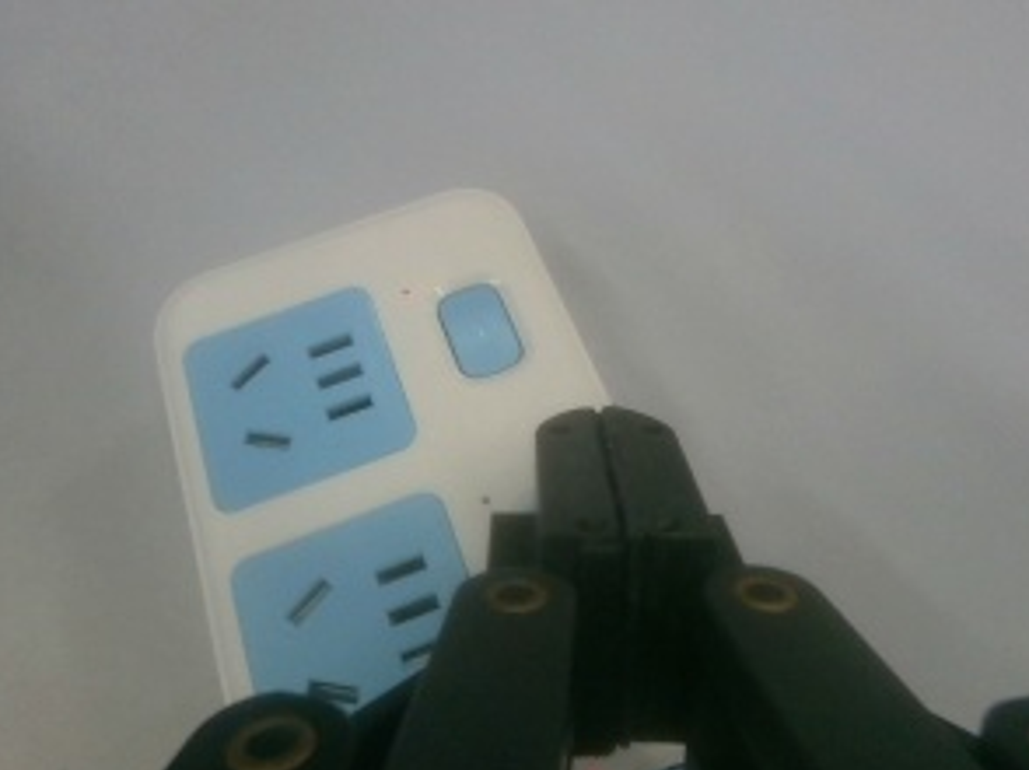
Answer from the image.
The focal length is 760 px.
How much jaw opening does the blue button at pixel (477, 330) require? [m]
about 0.01 meters
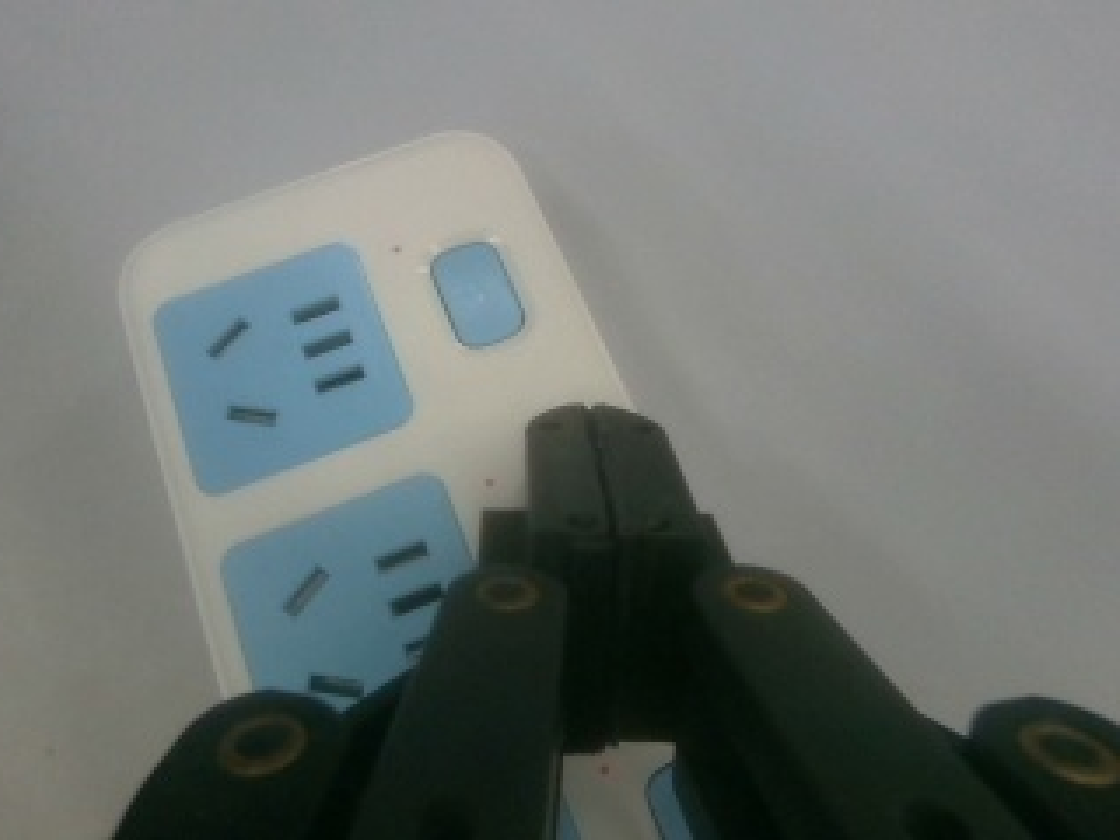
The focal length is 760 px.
How much jaw opening does the blue switch at pixel (477, 295) require? [m]
about 0.01 meters
